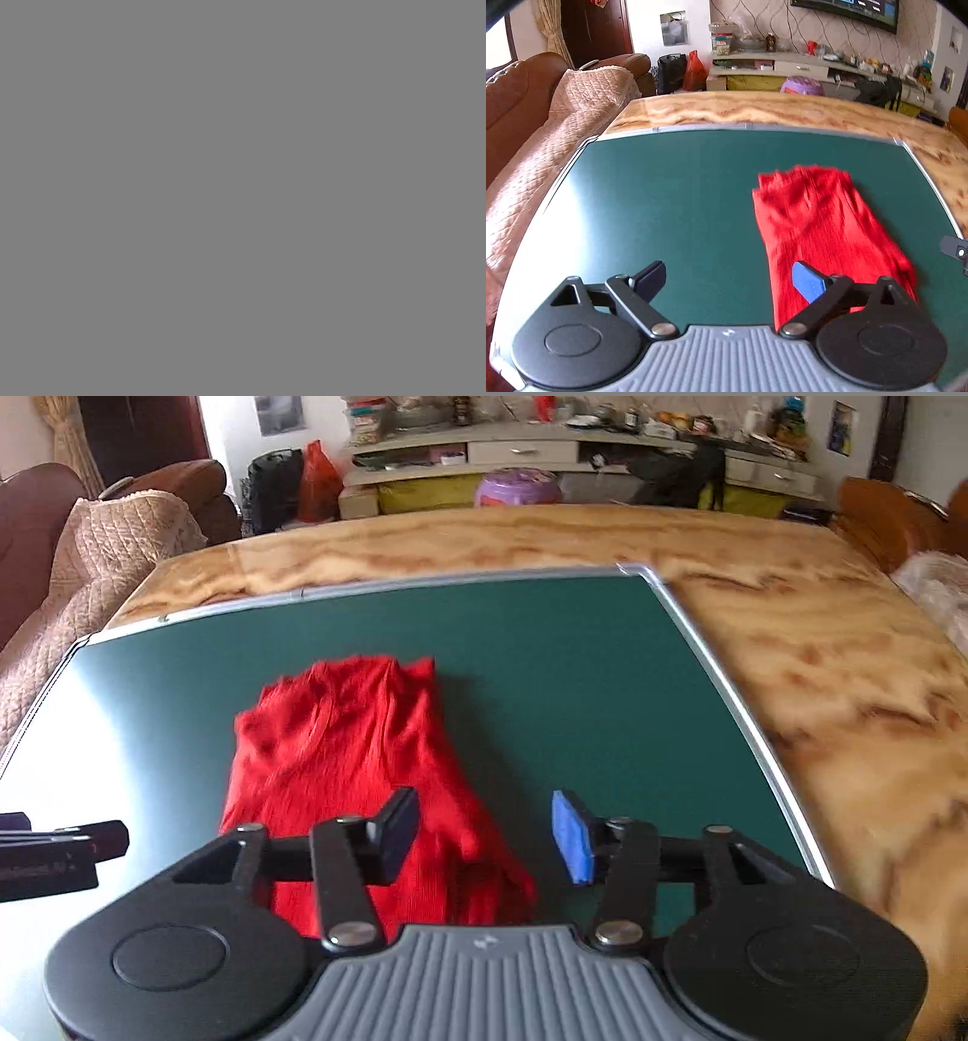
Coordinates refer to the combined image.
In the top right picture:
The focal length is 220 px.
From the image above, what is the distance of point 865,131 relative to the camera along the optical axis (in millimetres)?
526

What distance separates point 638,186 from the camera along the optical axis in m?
0.380

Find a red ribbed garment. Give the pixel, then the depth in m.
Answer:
(820, 229), 0.280 m

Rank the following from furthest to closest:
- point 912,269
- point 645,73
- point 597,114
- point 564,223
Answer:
point 645,73 > point 597,114 > point 564,223 > point 912,269

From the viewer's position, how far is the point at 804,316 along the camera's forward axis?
65 millimetres

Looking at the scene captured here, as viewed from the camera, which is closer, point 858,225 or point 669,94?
point 858,225

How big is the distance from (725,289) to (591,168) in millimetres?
389

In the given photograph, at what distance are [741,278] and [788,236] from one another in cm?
8.1

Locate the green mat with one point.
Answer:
[673,196]

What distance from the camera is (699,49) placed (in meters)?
1.677

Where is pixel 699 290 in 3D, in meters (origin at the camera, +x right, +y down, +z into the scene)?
(-0.037, 0.100, 0.261)

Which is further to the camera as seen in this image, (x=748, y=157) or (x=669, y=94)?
(x=669, y=94)

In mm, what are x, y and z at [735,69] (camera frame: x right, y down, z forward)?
(43, -1192, 1652)

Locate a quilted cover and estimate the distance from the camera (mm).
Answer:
(546, 144), 734 mm

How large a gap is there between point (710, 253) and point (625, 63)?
1.353m

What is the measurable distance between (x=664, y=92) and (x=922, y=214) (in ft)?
6.643

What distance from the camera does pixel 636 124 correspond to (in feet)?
1.842

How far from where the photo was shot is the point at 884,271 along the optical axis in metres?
0.220

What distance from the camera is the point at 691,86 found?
68.56 inches

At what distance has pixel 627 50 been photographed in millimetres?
1710
